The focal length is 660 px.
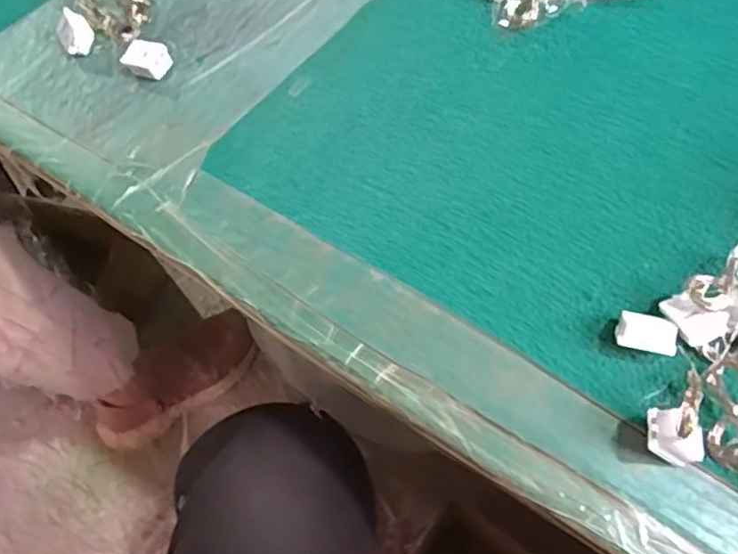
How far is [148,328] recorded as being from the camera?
3.349 feet

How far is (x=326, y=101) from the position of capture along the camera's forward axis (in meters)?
0.42

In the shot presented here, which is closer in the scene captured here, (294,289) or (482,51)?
(294,289)

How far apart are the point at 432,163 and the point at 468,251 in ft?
0.21

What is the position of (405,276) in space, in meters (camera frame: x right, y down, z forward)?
(0.020, 0.000, 0.355)

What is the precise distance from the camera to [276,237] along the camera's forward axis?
1.243ft

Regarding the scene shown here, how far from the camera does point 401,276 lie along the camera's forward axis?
0.35 meters

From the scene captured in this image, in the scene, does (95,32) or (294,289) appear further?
(95,32)

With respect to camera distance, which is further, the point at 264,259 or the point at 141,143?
the point at 141,143

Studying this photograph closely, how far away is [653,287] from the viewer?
13.23 inches

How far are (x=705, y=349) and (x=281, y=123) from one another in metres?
0.28

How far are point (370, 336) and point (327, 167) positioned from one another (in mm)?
114

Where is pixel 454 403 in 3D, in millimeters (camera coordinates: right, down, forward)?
(43, 63, 320)

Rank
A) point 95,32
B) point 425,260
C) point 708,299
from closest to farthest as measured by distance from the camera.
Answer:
1. point 708,299
2. point 425,260
3. point 95,32

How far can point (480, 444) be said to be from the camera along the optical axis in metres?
0.31

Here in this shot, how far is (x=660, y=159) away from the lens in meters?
0.37

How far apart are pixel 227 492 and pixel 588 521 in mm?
230

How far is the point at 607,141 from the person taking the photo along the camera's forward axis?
382mm

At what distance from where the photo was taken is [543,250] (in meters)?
0.35

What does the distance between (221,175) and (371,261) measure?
111 millimetres

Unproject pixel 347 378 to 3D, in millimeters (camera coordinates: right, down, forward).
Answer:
(-10, 52, 333)

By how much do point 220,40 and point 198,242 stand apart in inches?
6.45

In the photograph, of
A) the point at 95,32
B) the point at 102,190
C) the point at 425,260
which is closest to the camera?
the point at 425,260
